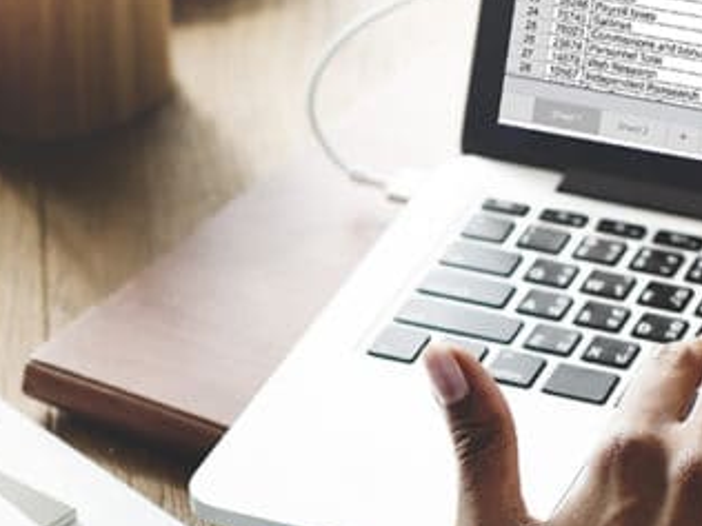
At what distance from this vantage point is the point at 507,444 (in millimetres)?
776

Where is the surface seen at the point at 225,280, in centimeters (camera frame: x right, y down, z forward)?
(-6, 1, 100)

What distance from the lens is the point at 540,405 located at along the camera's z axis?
2.85ft

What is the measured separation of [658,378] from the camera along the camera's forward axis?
2.63ft

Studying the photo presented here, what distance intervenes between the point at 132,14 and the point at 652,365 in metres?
0.43

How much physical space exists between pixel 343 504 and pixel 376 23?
499mm

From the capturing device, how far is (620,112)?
96cm

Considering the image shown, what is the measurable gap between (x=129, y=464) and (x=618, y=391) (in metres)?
0.22

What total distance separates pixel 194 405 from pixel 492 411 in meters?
0.18

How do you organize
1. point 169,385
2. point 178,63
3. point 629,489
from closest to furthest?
point 629,489 → point 169,385 → point 178,63

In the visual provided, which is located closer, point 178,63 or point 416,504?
point 416,504

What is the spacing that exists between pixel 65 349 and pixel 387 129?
0.27 m

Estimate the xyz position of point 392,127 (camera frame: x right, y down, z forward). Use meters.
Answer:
(0.02, -0.07, 1.13)

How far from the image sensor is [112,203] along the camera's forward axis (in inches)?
43.2

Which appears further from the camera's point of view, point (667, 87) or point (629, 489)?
point (667, 87)

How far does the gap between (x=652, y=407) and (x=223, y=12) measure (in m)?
0.56

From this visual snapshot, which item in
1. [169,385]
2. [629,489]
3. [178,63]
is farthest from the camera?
[178,63]

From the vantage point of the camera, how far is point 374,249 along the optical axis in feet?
3.17

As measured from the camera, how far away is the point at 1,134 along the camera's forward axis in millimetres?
1148

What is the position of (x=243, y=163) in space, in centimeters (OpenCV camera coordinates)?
(-6, -5, 113)

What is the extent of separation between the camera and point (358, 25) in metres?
1.20

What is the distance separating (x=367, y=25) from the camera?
4.12ft

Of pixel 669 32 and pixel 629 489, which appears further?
pixel 669 32
